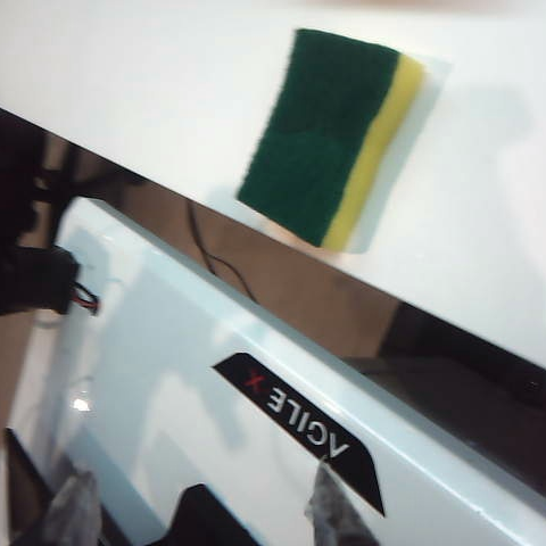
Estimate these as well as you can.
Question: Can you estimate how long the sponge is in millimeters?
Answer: about 101 mm

